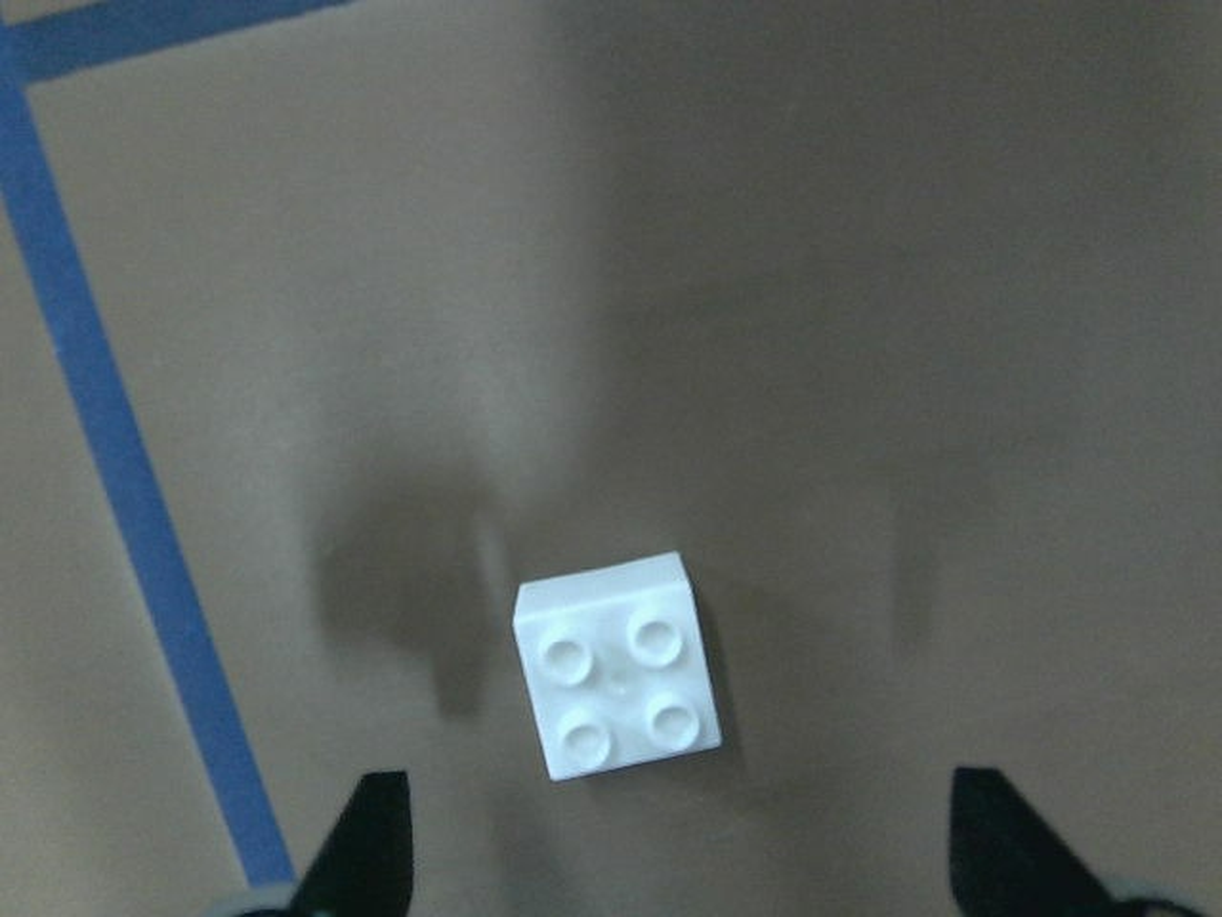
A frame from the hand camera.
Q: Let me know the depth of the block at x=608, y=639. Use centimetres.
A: 15.9
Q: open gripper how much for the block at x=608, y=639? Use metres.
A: 0.032
